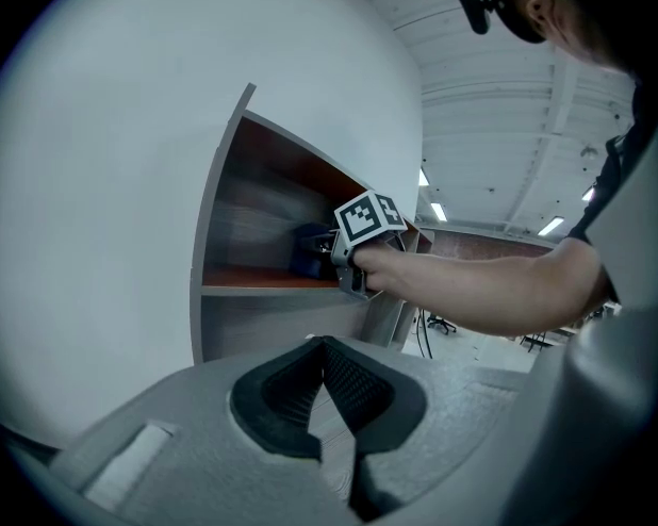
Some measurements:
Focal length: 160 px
the surface at (292, 280) depth value:
11.3 inches
the cube at (368, 218) depth from viewpoint:
8.5 inches
camera depth of the cloth at (307, 249):
13.0 inches
